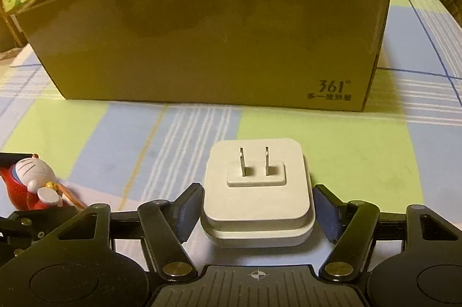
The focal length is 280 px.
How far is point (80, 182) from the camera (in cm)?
19.9
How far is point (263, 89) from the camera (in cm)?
22.4
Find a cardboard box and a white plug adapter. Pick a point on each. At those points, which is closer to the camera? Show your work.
Cardboard box: pixel (275, 14), depth ~ 16.9 cm
White plug adapter: pixel (257, 202), depth ~ 12.2 cm
Comparison: 12.2 < 16.9
Answer: white plug adapter
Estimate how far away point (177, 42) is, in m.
0.195
